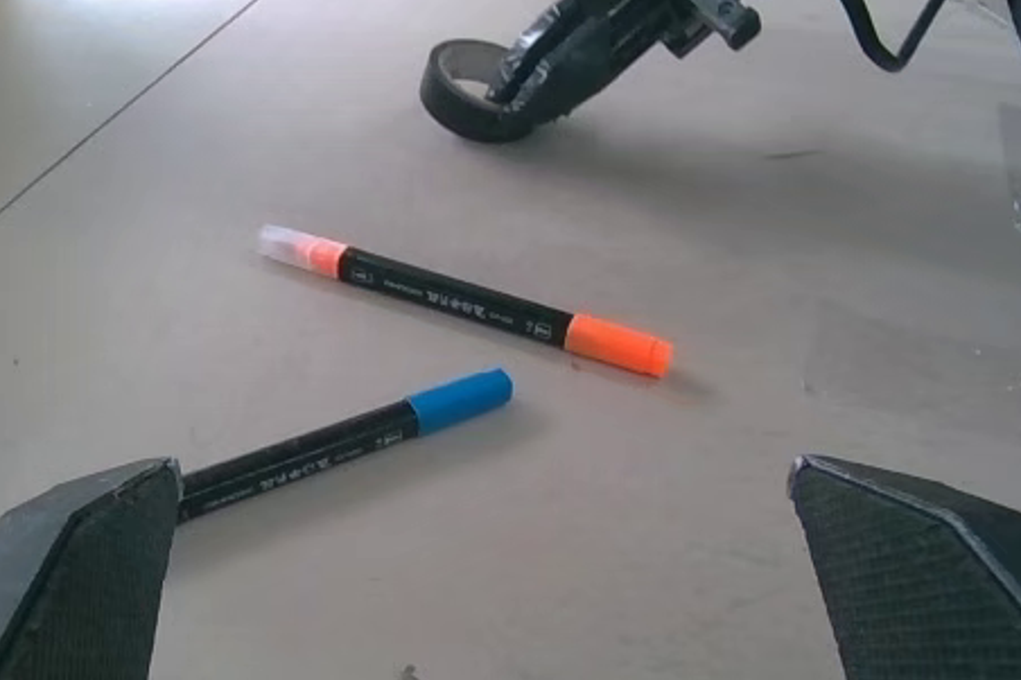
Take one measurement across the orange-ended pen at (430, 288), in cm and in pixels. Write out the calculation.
Physical span ≈ 14.6 cm
Edges: (259, 237), (668, 360)
Span in the image = √((668 − 259)² + (360 − 237)²) = 427 px
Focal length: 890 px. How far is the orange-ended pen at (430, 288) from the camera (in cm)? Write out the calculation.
Distance = focal length × physical span / span in the image = 890 × 14.6 / 427 = 30.4 cm
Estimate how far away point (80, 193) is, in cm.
33.8
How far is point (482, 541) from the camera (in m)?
0.23
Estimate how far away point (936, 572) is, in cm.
7.7
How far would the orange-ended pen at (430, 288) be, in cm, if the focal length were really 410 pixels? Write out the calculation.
Distance = focal length × physical span / span in the image = 410 × 14.6 / 427 = 14.0 cm
